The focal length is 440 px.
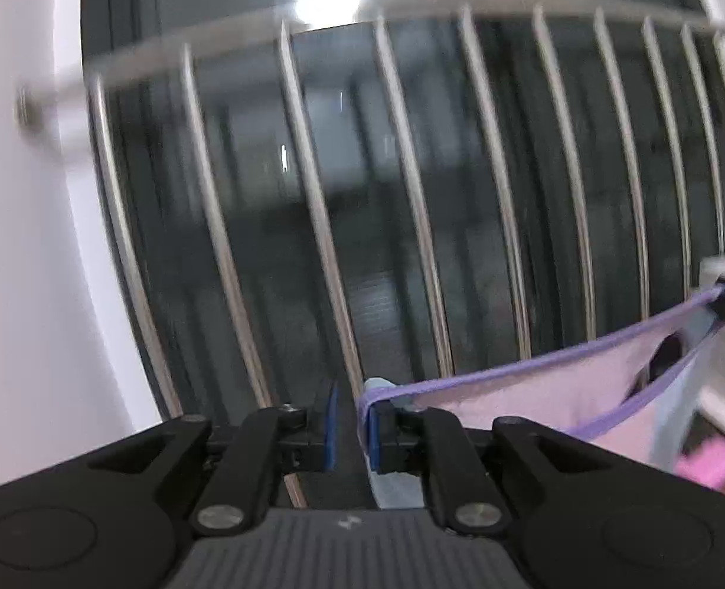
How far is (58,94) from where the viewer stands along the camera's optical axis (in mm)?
481

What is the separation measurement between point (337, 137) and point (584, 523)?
645 mm

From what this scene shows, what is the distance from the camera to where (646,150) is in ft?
2.230

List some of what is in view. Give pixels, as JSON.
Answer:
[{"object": "pink garment", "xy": [517, 397]}, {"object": "metal window railing", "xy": [419, 208]}]

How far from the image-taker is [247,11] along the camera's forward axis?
0.652 m

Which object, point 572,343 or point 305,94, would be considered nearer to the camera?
point 305,94

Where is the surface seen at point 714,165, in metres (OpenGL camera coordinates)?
(0.734, 0.259, -0.674)

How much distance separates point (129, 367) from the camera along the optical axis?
26.48 inches

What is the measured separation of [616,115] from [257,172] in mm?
651

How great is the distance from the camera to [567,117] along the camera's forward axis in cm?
61.4

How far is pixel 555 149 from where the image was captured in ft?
2.225

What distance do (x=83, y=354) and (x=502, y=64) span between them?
0.836 meters

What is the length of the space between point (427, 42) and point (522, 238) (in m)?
0.369

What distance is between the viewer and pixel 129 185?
619 millimetres

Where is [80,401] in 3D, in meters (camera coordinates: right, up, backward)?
(-0.403, -0.157, -0.530)

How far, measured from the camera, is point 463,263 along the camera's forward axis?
0.698 m

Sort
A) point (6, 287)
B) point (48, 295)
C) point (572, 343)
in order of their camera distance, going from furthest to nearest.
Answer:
point (572, 343) > point (48, 295) > point (6, 287)
